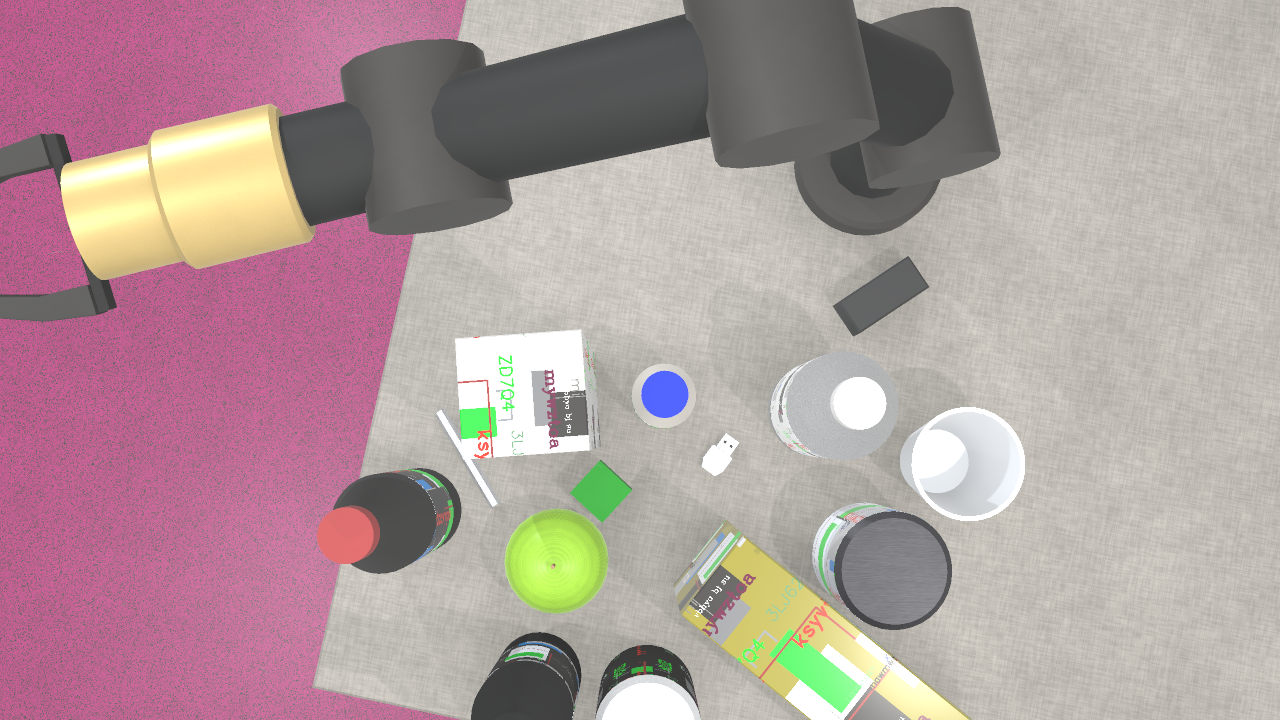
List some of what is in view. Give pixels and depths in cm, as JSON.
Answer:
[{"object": "block", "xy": [881, 296], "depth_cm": 89.2}, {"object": "bottle", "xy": [834, 407], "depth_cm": 73.0}]

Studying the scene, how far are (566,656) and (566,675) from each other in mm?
50

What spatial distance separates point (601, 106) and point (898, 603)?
37.9 cm

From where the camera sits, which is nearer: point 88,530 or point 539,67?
point 539,67

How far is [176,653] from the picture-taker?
5.091ft

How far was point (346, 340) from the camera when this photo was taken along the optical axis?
157.4 cm

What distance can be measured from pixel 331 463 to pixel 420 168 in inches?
38.81

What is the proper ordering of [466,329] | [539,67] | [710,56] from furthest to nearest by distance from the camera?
[466,329] → [539,67] → [710,56]

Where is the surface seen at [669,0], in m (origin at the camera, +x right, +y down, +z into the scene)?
(0.021, -0.261, 0.933)

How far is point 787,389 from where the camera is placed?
2.665ft

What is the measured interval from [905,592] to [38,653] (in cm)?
118.6

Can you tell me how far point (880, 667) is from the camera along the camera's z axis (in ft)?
2.478

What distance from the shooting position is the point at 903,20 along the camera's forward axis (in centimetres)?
70.9

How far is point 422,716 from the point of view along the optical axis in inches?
60.94

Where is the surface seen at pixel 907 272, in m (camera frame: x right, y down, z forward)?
(0.186, -0.061, 0.893)

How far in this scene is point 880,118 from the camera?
0.646 meters

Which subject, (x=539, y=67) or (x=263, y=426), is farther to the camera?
(x=263, y=426)

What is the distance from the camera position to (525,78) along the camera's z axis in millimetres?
622
